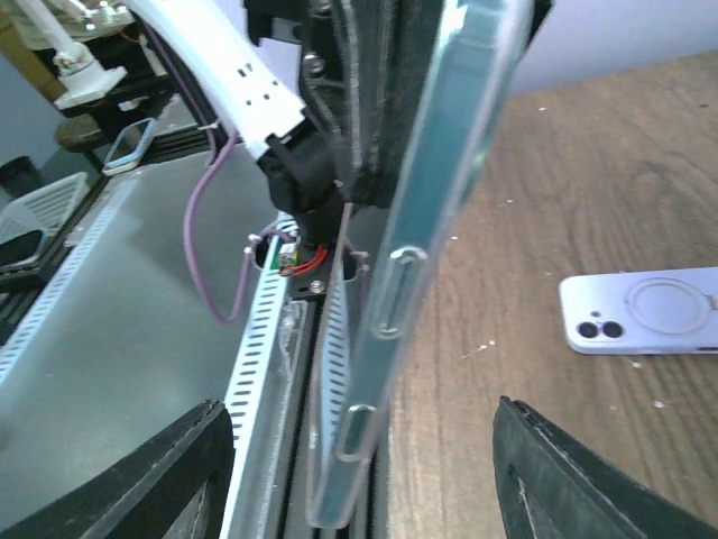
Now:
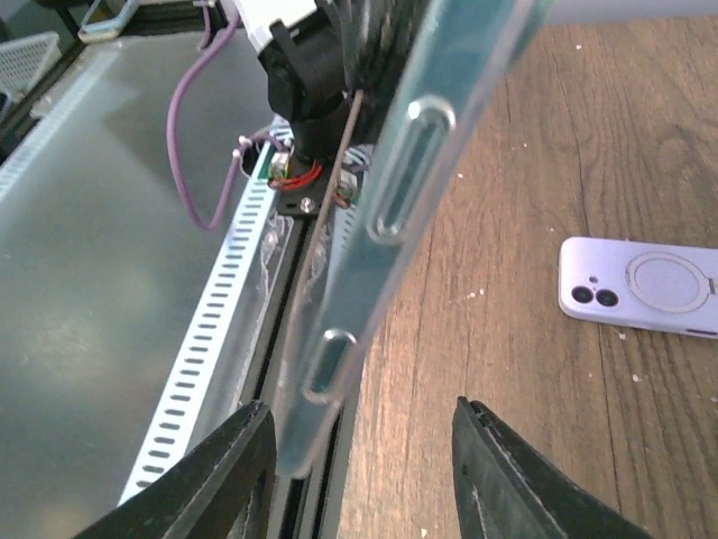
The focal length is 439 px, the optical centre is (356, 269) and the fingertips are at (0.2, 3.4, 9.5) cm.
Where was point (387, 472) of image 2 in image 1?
[427, 537]
